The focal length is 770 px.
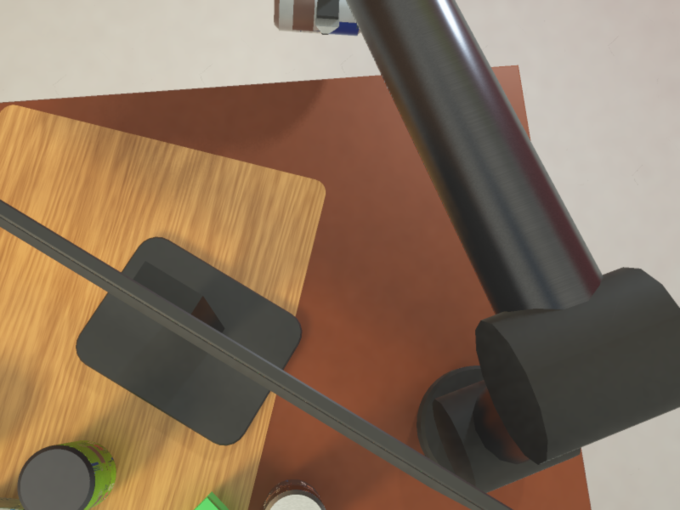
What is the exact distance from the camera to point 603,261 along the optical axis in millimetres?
1737

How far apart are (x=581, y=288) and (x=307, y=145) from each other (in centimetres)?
50.9

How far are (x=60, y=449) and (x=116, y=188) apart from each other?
1.041 ft

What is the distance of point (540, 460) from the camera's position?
0.512 metres

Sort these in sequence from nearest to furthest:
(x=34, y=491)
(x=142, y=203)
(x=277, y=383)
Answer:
(x=277, y=383) → (x=34, y=491) → (x=142, y=203)

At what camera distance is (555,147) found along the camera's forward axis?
5.843 feet

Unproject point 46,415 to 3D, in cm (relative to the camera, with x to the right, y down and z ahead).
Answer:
(-33.0, 18.0, 86.6)

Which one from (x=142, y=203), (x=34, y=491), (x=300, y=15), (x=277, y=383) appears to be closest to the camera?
(x=277, y=383)

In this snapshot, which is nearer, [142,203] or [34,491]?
[34,491]

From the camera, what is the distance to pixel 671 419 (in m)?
1.680

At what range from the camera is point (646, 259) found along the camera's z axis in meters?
1.746

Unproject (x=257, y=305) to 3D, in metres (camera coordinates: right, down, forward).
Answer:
(-0.097, 0.059, 0.899)

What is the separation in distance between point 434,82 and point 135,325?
0.482 meters

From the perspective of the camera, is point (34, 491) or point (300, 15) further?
point (300, 15)

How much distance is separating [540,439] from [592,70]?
59.61 inches

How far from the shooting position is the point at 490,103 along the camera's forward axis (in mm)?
566

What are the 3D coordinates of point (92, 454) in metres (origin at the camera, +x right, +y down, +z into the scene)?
(-0.253, 0.204, 0.788)

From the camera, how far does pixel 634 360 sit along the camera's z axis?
486 mm

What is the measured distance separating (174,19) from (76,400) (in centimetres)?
114.1

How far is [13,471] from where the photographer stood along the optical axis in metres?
0.852

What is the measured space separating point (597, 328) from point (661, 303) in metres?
0.047

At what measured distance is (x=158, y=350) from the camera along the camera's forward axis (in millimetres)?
880

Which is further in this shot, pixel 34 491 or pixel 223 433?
pixel 223 433
